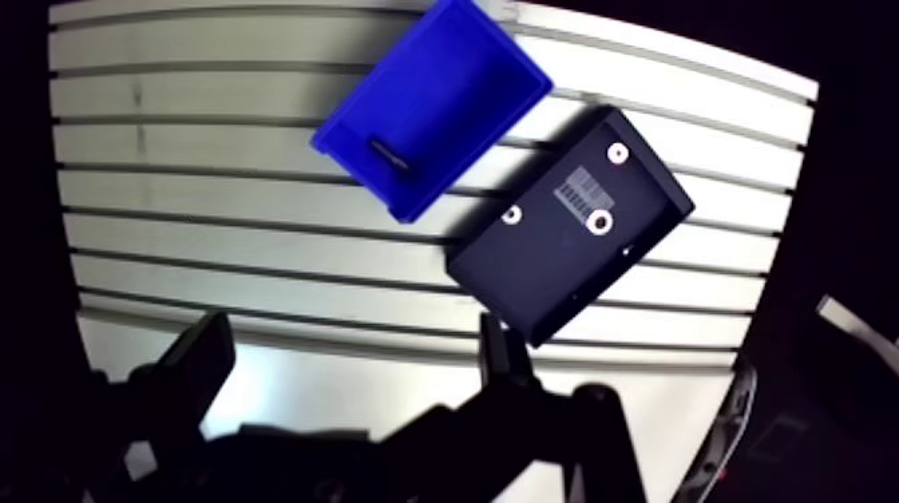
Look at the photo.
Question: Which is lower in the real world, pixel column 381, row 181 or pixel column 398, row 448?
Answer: Pixel column 381, row 181.

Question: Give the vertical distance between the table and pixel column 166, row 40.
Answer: About 0 mm.

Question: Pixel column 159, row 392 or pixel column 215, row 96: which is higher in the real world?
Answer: Pixel column 159, row 392.

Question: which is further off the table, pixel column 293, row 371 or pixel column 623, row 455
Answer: Pixel column 623, row 455.

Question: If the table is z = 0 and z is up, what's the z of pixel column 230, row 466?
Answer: About 379 mm.

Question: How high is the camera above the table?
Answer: About 442 mm.

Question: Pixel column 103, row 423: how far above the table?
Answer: About 362 mm.

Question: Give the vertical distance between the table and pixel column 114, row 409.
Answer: About 358 mm.

